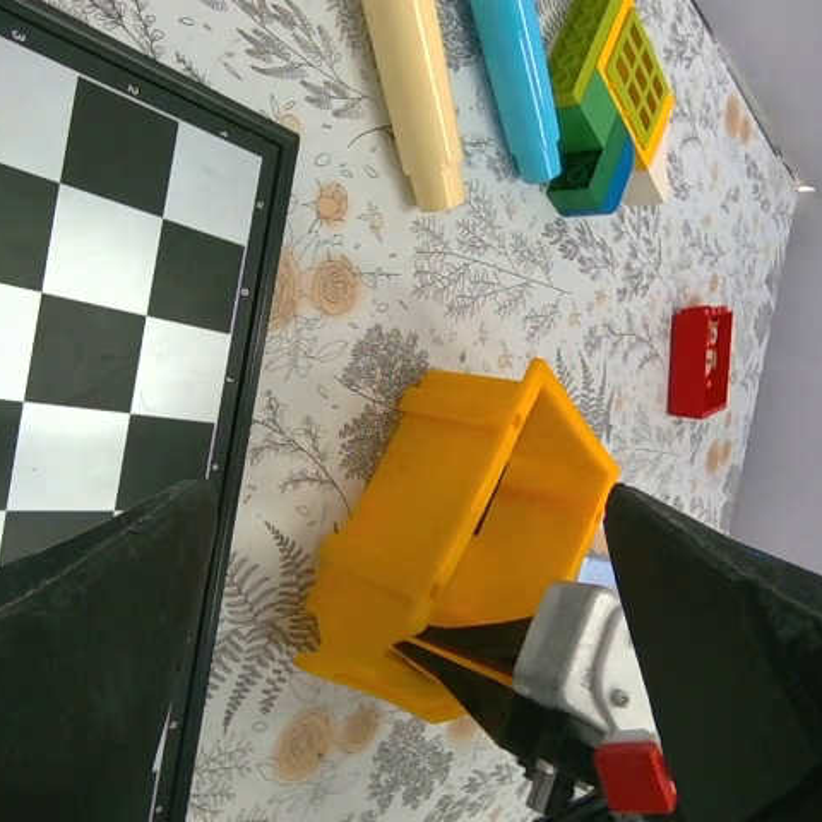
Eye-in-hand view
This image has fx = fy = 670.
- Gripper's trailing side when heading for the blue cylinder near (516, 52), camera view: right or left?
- Left.
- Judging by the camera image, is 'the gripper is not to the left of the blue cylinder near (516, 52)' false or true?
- False.
